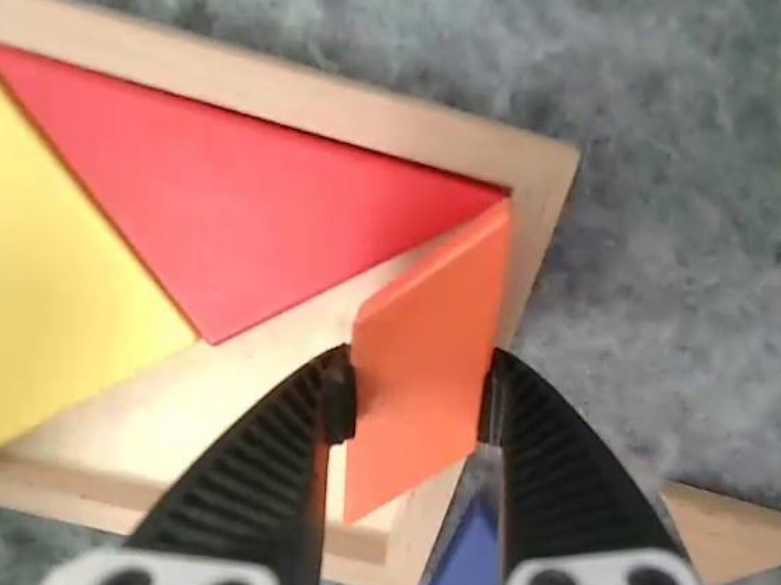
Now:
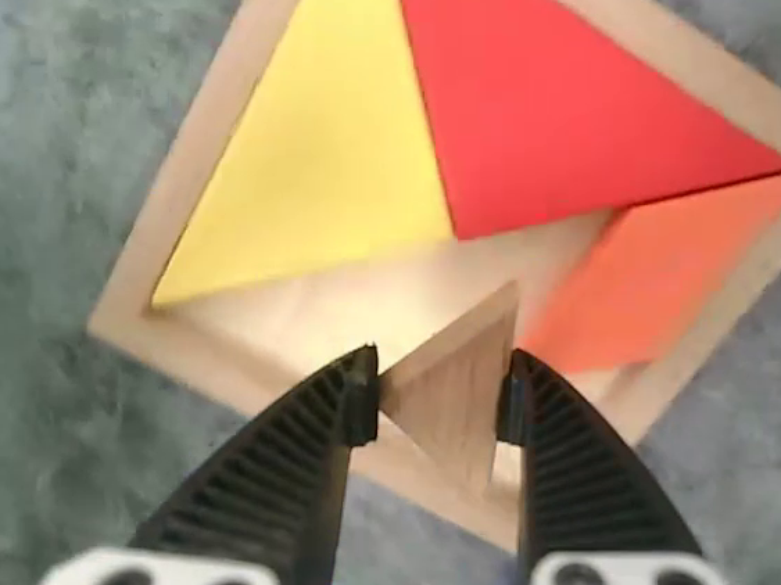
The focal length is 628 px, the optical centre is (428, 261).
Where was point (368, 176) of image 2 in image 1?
[102, 302]
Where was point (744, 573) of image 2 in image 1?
hidden
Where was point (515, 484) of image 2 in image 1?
[377, 529]
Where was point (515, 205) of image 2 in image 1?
[246, 293]
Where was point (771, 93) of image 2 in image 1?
[442, 123]
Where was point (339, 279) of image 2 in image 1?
[137, 388]
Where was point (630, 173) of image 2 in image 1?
[339, 236]
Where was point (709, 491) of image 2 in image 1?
hidden
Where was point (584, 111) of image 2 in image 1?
[268, 191]
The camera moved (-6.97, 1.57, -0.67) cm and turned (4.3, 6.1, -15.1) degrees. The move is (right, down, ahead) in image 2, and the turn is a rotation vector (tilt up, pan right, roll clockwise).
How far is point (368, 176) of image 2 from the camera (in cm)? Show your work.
In image 1: (102, 302)
Lens distortion: small
Without the rotation = (102, 302) rotated by (-4.3, -6.1, 15.1) degrees = (6, 252)
Shift in x = 6 - 368 = -362 px
Pixels from centre = 6 - 428 = -422 px
Depth = (focal length * move right - pixels from centre * move ahead) / shift = (628 * (-6.97) - (-422) * (-0.67)) / (-362) = (-4377.16 - 282.74) / (-362) = -4659.9 / (-362) = 12.9 cm
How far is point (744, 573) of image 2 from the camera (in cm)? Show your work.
In image 1: hidden, so can't triangulate
Estimated depth ≈ 16.8 cm
